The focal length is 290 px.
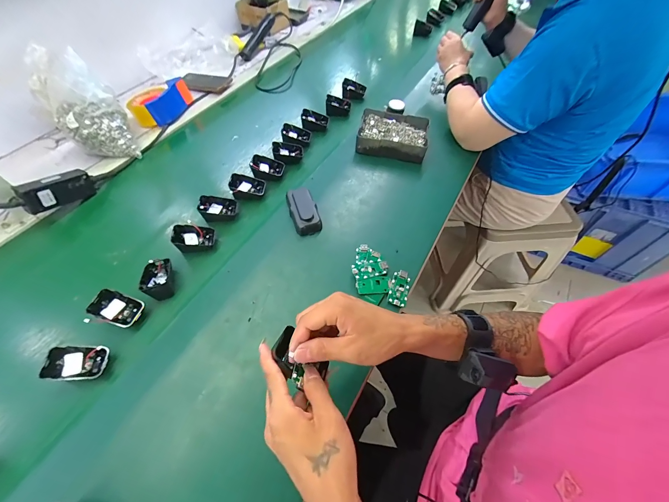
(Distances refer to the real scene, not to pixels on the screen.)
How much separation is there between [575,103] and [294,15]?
112.6 cm

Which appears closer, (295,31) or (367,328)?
(367,328)

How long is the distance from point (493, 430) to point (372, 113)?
67.8 centimetres

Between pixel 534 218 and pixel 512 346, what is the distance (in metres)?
0.615

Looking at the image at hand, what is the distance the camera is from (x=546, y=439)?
0.272 metres

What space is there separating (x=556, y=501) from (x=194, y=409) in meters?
0.399

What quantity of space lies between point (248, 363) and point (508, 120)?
670mm

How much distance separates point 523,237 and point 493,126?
1.352ft

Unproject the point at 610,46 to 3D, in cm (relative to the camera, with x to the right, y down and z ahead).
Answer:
(46.7, -34.6, 48.7)

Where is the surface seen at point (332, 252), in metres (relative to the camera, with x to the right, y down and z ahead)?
(-0.004, 0.003, 0.536)

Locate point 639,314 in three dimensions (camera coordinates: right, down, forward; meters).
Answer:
(0.275, 0.058, 0.260)

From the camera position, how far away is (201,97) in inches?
33.01

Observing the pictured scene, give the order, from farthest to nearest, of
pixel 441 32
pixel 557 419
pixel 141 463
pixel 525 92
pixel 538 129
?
pixel 441 32 > pixel 538 129 > pixel 525 92 > pixel 141 463 > pixel 557 419

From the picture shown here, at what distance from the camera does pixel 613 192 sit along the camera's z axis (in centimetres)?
105.2

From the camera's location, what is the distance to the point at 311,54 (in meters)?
1.201

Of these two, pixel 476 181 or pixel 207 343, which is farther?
pixel 476 181

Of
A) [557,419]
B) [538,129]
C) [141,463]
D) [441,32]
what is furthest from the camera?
[441,32]

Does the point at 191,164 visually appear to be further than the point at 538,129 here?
Yes

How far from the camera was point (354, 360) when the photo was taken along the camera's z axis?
0.282m

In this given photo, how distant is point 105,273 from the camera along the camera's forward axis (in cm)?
50.9

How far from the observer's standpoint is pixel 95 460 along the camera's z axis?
36.1 centimetres

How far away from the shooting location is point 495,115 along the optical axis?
60.5 centimetres

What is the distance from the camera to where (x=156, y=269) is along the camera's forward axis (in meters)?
0.493
